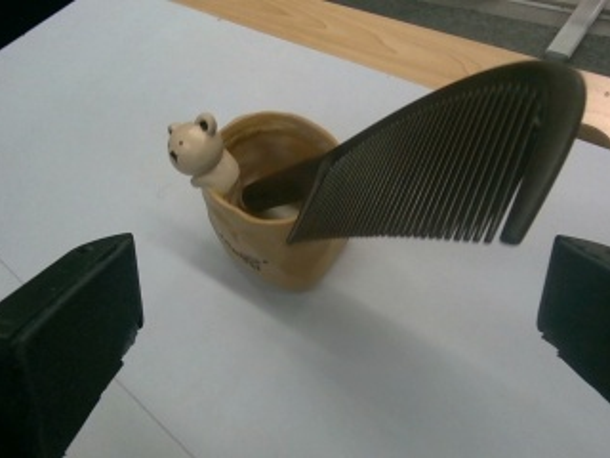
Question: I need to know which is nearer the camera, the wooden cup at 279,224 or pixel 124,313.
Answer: pixel 124,313

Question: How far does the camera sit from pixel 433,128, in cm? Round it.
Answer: 11 cm

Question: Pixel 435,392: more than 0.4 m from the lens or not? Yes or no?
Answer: no

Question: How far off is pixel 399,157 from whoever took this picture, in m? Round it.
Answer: 0.12 m

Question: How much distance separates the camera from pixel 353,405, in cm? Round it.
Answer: 21 cm

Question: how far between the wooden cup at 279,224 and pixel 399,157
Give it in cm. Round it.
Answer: 8 cm

